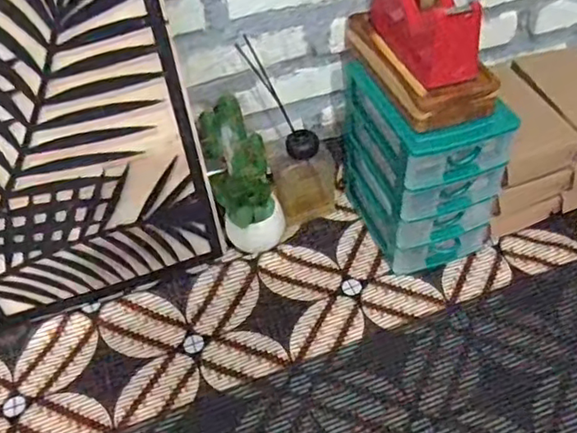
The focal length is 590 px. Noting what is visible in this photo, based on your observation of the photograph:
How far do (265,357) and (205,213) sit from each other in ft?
0.670

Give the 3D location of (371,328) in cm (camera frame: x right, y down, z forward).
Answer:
(10.4, 14.0, 71.3)

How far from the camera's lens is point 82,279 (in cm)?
76.0

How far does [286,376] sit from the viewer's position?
67.4 centimetres

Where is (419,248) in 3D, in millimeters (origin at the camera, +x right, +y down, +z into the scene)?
(167, 44, 742)

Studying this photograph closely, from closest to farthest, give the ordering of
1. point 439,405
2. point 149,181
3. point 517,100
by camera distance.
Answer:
point 439,405
point 149,181
point 517,100

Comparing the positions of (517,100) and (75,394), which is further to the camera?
(517,100)

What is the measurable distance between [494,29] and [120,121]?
52.6cm

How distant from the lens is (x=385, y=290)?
0.754 metres

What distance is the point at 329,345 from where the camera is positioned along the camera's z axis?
70.3 cm

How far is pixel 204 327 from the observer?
736 mm

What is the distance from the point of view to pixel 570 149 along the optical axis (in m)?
0.763

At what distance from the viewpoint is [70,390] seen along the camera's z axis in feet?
2.243

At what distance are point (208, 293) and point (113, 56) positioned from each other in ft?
0.999

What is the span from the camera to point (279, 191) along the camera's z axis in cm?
81.7

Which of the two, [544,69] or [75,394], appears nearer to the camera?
[75,394]

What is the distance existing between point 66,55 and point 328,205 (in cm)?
38.6

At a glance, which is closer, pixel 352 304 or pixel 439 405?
pixel 439 405

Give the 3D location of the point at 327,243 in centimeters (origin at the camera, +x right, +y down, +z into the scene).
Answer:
(5.6, 4.2, 81.8)

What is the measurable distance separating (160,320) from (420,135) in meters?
0.389

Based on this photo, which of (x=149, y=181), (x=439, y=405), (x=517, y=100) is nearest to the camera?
(x=439, y=405)

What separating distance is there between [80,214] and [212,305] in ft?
0.632

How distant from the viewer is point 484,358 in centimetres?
66.9
